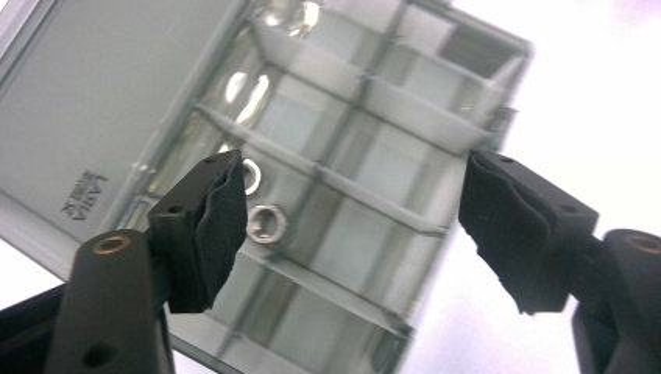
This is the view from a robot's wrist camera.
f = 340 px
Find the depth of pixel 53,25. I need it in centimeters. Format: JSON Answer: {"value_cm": 19.7}
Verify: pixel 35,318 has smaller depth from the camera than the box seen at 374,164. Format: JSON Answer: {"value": true}
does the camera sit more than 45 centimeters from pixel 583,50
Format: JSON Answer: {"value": false}
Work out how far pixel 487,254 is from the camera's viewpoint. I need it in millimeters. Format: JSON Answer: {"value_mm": 95}
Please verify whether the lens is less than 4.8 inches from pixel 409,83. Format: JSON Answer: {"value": false}
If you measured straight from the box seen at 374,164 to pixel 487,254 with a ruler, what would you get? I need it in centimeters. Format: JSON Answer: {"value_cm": 10.6}
